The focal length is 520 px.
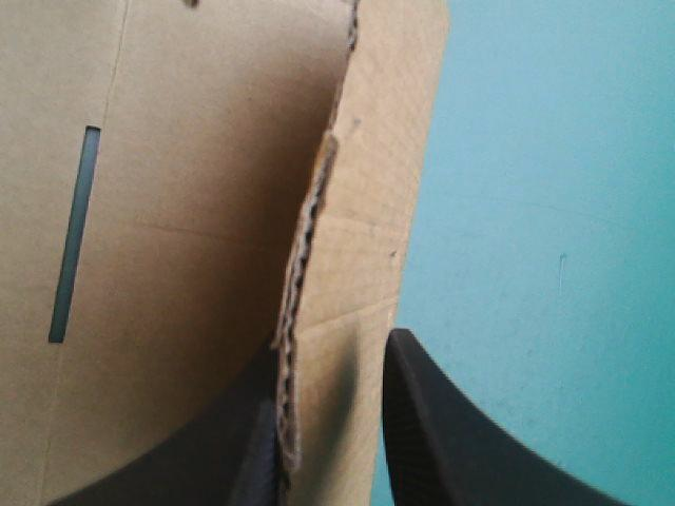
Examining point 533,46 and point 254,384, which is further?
point 533,46

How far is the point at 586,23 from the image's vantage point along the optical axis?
21.3 centimetres

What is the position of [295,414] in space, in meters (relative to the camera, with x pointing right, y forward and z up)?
(-0.007, 0.084, -0.030)

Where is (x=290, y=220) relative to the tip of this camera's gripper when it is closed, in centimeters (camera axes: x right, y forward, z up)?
(-1.6, 4.3, 3.5)

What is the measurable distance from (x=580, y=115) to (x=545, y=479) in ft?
0.600

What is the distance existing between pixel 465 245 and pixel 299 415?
124 mm

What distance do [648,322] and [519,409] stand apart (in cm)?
8.0

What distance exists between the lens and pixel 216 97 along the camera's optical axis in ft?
0.505

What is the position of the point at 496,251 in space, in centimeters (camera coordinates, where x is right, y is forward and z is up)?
(6.1, 20.0, -0.9)

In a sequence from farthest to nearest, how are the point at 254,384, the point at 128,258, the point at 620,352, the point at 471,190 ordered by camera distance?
1. the point at 620,352
2. the point at 471,190
3. the point at 128,258
4. the point at 254,384

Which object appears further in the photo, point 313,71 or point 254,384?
point 313,71

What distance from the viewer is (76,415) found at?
143mm

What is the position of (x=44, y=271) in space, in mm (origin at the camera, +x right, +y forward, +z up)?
(-76, 138, -11)

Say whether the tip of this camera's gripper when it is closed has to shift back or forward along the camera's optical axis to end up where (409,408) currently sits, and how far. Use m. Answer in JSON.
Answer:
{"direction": "back", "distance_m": 0.032}

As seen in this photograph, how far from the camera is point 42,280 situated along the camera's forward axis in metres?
0.138

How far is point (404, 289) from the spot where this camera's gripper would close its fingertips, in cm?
6.7

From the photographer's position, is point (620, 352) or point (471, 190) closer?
point (471, 190)

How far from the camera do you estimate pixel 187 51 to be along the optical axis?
0.150m

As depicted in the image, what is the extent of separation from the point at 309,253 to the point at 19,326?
0.320ft

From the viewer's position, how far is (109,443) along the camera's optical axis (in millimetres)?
147

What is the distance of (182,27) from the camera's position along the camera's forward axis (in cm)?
14.9

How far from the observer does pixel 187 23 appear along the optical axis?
149 mm

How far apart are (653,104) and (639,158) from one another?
25 mm

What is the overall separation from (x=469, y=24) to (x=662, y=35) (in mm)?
106

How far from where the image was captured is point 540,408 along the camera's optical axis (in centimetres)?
21.4

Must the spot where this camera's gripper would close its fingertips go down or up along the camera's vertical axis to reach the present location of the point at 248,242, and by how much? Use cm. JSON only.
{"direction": "up", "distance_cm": 2.8}

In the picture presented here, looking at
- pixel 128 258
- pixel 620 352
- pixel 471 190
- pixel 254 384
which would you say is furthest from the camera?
pixel 620 352
